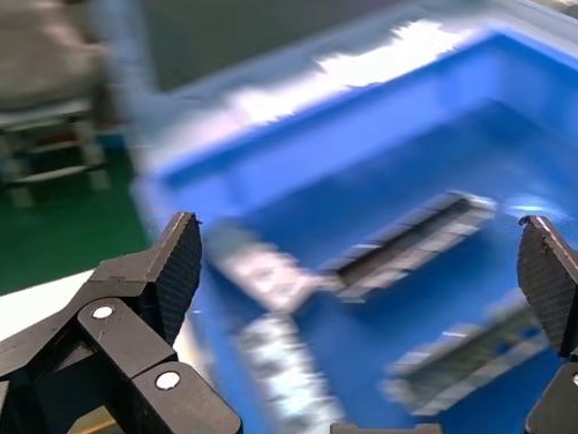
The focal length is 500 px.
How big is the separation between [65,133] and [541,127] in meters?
2.22

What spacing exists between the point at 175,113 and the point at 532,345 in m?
0.46

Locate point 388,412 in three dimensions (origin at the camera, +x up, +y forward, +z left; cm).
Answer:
(-11.4, 29.2, -5.8)

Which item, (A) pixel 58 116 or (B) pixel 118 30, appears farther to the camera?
(A) pixel 58 116

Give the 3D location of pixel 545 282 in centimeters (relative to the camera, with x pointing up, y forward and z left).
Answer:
(-1.7, 12.8, -6.8)

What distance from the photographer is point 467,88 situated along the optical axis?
18.58 inches

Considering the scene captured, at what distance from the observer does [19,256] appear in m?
2.01

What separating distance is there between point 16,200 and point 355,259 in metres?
2.24

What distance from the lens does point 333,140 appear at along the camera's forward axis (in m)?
0.44

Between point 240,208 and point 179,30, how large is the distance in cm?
225.2

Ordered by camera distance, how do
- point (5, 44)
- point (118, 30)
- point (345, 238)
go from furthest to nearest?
point (5, 44) → point (118, 30) → point (345, 238)

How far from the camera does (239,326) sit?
35.0cm

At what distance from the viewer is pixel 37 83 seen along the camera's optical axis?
6.563ft

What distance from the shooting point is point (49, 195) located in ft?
7.51

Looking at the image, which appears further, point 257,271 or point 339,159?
point 339,159

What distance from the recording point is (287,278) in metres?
0.36

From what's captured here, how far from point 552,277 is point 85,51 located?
7.422 feet

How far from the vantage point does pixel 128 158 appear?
2.50 metres

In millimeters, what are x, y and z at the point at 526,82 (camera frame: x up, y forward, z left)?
(124, 440, -218)

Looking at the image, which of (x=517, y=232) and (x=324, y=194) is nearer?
(x=517, y=232)

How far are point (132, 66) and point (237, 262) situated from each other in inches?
11.26

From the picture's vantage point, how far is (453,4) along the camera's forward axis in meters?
0.69

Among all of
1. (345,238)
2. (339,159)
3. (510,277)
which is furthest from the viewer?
(339,159)
